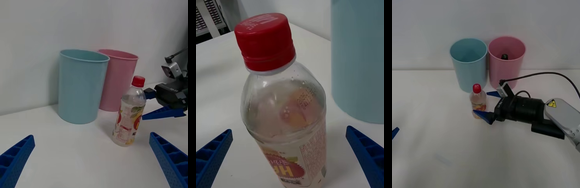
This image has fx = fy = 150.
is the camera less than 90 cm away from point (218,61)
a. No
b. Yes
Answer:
b.
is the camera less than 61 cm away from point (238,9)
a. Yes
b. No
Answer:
b.
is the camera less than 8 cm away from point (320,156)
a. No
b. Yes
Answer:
a.
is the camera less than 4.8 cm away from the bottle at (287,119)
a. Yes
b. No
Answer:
b.
